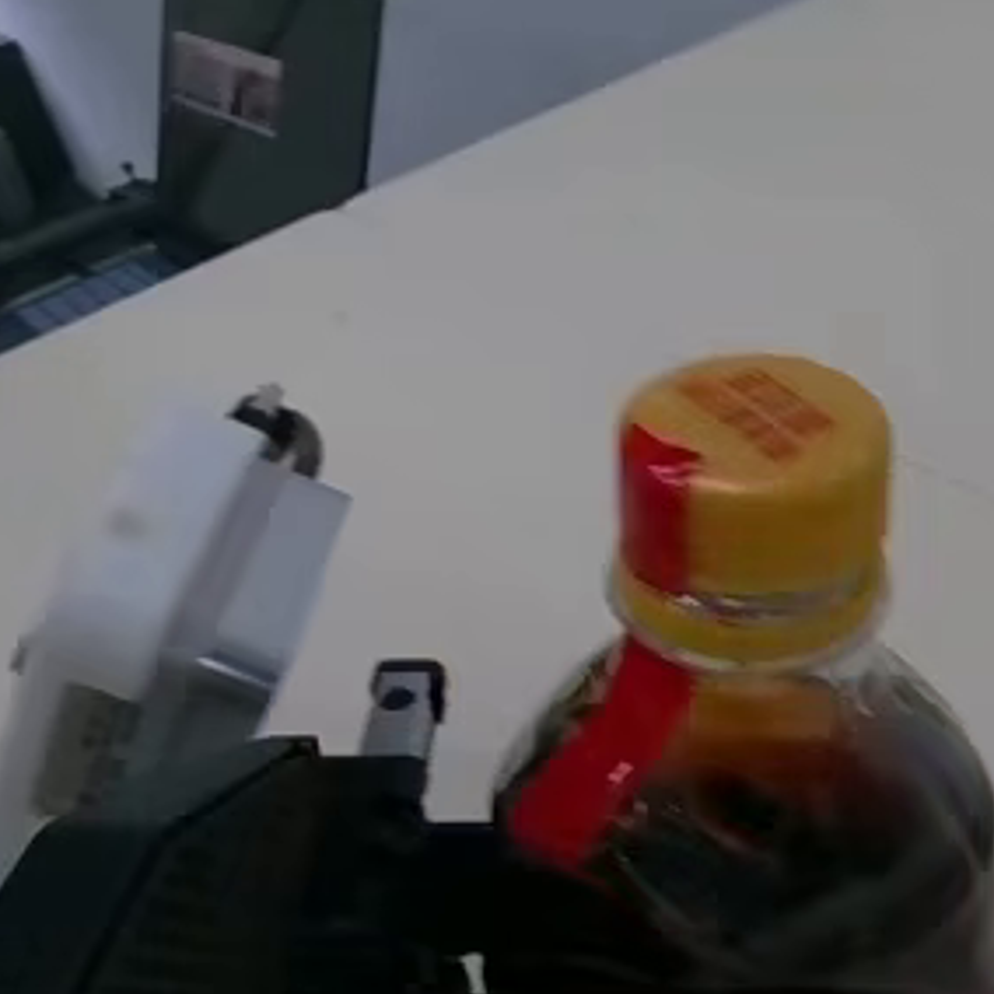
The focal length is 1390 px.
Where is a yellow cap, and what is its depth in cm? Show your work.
Location: (750, 558)
Edge pixels: (749, 660), (757, 356)
Apparent size = √((757 - 749)² + (660 - 356)²) = 304 px
True size ≈ 3.3 cm
Distance = focal length × true size / apparent size = 1390 × 3.3 / 304 = 15.1 cm
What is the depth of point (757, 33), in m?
0.76
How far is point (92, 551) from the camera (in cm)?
17.2
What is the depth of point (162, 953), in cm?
7.3
